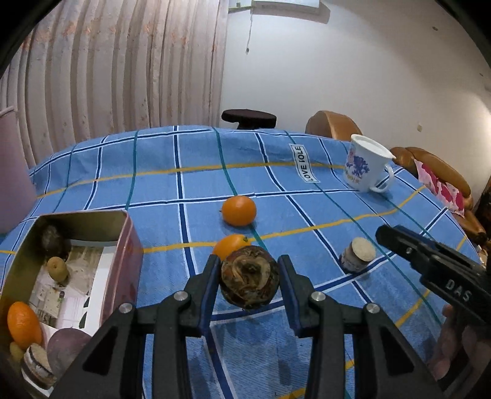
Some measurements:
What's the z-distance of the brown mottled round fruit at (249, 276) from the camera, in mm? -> I'd estimate 105 millimeters.
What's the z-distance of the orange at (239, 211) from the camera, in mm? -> I'd estimate 207 millimeters.
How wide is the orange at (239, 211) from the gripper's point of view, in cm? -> Approximately 4 centimeters.
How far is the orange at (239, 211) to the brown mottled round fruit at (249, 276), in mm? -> 109 millimeters or so.
